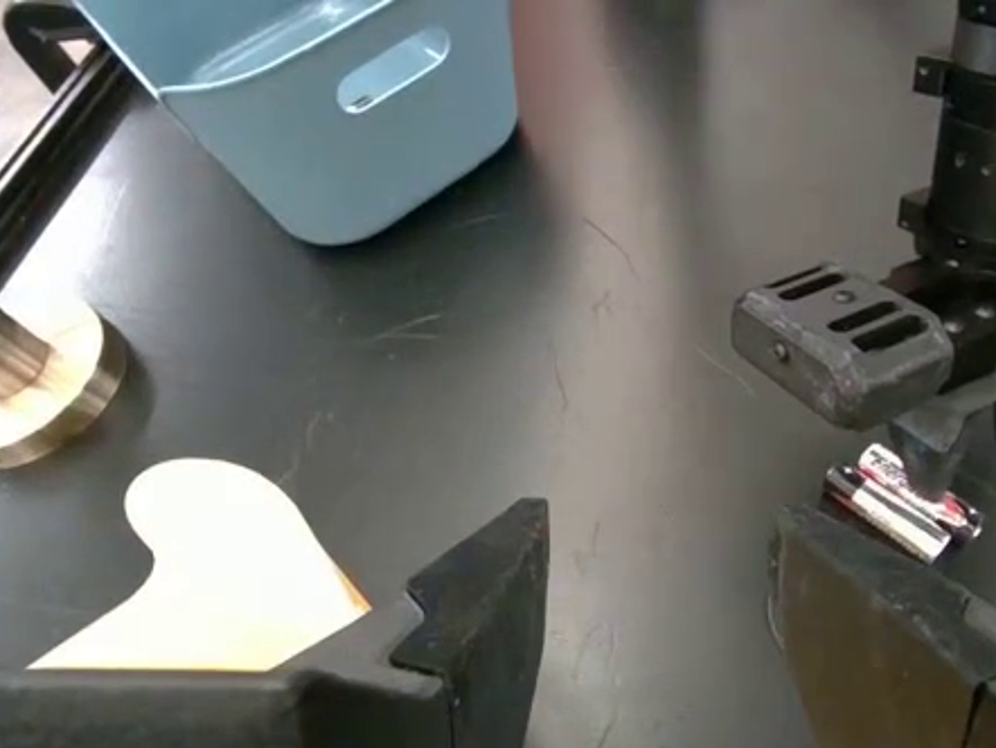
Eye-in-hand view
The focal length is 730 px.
Q: Where's the blue bin seen at (343, 98) relative to the claw, left or right?
A: Left
Q: Along the tool's pointing axis, how far past the tip is the small battery in cm?
A: About 16.2 cm
Q: Do I correct left or right to get aligned with the small battery?
A: Right
